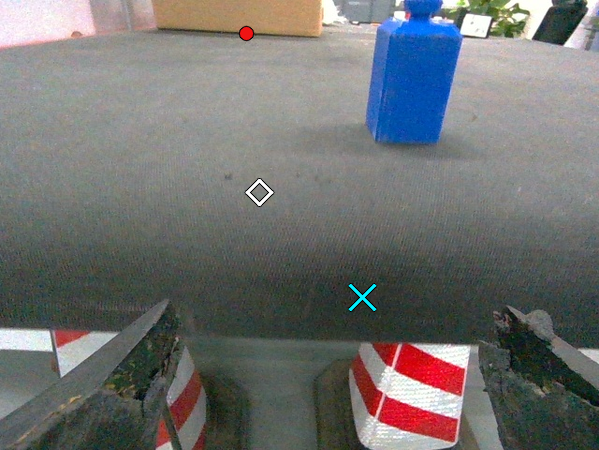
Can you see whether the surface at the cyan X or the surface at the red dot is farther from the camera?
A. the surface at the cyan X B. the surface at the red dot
B
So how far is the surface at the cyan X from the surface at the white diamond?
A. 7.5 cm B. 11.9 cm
A
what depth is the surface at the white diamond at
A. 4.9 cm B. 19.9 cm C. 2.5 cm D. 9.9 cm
B
